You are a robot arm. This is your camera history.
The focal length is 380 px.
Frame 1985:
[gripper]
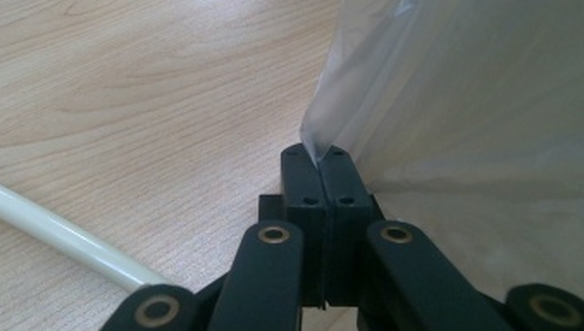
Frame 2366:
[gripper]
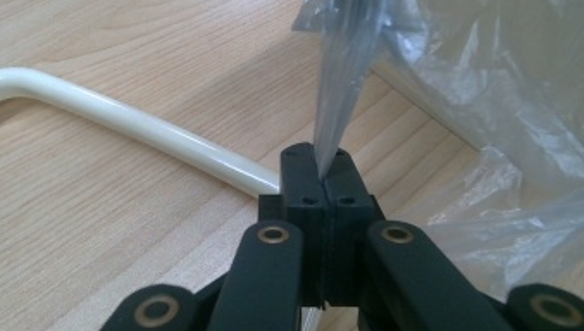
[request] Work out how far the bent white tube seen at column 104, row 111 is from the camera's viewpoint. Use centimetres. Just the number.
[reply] 13.6
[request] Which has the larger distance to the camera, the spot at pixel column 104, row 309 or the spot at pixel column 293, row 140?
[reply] spot at pixel column 293, row 140
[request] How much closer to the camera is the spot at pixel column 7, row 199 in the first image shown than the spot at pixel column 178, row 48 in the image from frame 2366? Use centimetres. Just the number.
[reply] 4.6
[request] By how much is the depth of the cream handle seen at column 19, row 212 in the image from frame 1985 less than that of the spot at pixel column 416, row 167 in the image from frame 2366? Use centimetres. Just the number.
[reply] 2.4
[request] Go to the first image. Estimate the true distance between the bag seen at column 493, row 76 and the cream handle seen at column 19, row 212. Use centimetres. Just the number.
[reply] 17.1
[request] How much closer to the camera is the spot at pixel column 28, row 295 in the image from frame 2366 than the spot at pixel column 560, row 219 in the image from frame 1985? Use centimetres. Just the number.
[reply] 2.6
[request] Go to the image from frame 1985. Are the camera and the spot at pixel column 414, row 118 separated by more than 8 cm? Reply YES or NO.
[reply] YES
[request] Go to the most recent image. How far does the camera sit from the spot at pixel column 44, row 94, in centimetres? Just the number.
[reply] 13.9
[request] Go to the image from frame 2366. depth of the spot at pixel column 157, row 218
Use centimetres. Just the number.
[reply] 13.2
